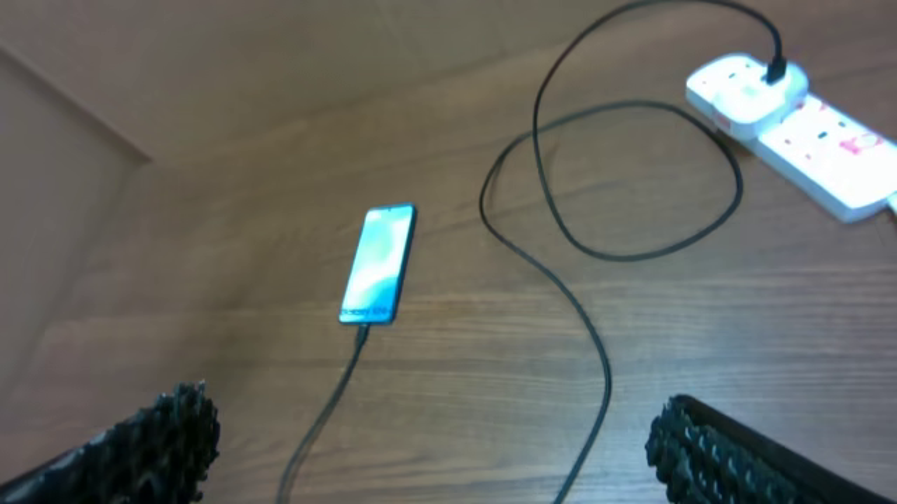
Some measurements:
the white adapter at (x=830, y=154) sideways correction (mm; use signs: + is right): +320
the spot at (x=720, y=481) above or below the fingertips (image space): below
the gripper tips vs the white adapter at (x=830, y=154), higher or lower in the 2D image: lower
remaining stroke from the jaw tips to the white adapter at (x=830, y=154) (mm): 305
